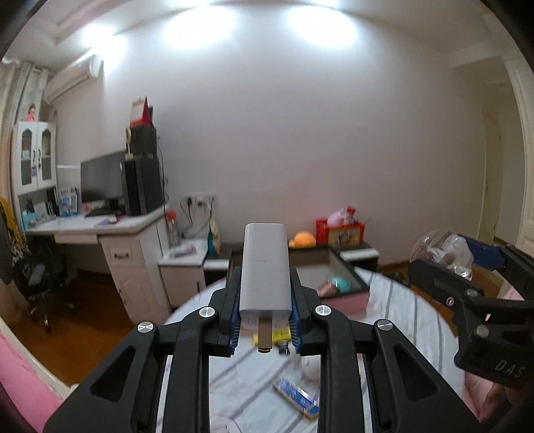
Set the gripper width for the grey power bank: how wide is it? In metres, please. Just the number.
0.022
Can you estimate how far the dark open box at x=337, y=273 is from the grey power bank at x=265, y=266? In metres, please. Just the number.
0.446
